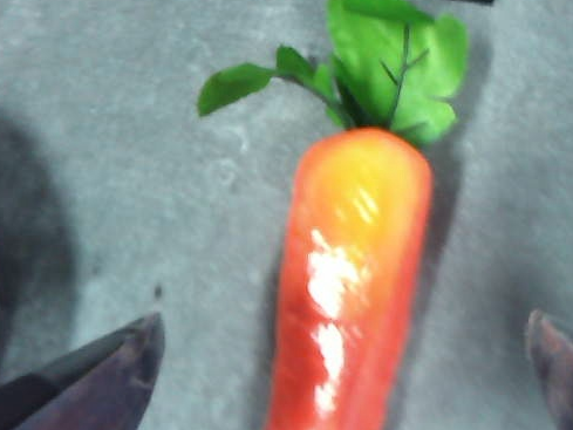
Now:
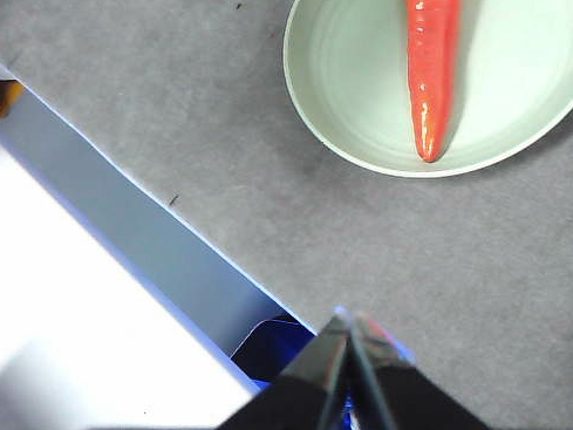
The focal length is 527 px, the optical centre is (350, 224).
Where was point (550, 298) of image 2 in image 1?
out of view
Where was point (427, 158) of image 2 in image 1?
out of view
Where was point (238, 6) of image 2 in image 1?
out of view
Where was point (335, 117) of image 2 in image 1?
out of view
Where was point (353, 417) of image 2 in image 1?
on the gripper
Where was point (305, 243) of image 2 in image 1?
out of view
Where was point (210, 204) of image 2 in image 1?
out of view
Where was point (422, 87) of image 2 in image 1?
out of view
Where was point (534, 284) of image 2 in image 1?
out of view
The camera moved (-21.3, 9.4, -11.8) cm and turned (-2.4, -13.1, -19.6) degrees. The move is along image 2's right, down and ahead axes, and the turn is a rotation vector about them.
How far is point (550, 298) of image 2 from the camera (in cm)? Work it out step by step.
Match in image 1: out of view, so can't triangulate
Estimated depth ≈ 29.0 cm
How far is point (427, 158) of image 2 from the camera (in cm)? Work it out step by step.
Match in image 1: out of view, so can't triangulate
Estimated depth ≈ 31.4 cm
